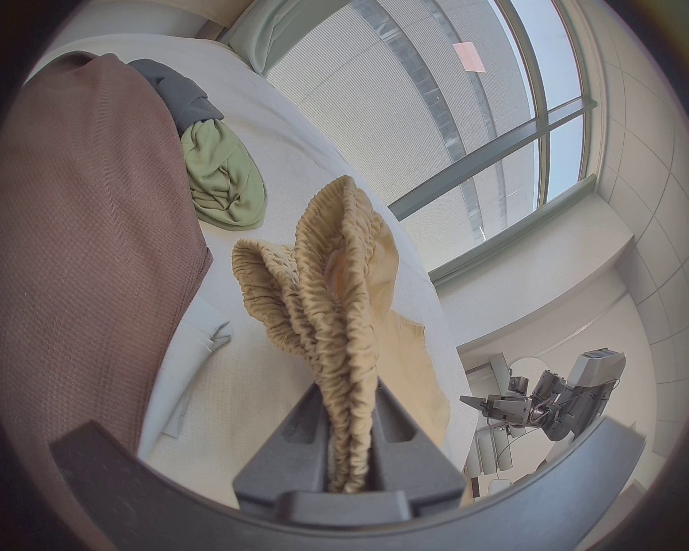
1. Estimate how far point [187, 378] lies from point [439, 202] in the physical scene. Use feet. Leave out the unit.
5.6
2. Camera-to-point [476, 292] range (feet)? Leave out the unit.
5.7
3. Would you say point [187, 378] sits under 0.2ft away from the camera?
no
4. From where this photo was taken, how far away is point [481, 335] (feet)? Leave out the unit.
5.2
